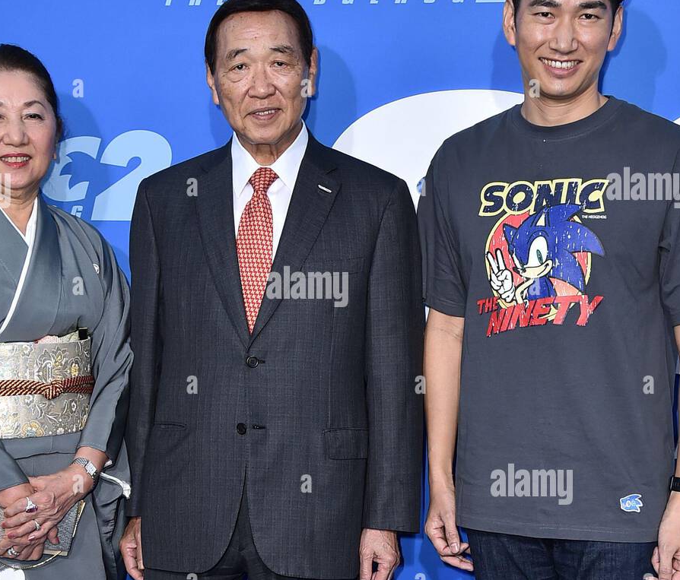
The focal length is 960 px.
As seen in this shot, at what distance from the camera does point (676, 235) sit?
2434 millimetres

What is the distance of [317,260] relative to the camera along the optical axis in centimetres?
260

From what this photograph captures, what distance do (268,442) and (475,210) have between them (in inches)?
32.7

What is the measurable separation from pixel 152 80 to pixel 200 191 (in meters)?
0.64

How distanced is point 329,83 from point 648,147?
1078 millimetres

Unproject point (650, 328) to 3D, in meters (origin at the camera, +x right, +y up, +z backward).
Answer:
(0.79, -0.10, -2.47)

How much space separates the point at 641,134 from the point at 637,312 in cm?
47

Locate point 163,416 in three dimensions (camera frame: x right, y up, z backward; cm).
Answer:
(-49, -35, -263)

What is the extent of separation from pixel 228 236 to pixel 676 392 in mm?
1429

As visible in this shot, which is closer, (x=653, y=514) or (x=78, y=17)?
(x=653, y=514)

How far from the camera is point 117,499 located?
2827 mm

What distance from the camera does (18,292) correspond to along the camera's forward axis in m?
2.67

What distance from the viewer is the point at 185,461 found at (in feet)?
8.42

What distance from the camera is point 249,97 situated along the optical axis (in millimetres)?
2636

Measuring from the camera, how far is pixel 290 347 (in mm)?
2560

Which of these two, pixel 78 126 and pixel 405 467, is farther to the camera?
pixel 78 126

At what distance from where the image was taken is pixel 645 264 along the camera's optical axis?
2455 mm

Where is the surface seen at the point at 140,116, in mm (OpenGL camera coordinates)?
(-658, 571, -3173)

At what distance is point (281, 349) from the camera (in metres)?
2.56

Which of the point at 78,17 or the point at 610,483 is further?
the point at 78,17

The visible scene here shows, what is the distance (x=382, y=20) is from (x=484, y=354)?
1201mm
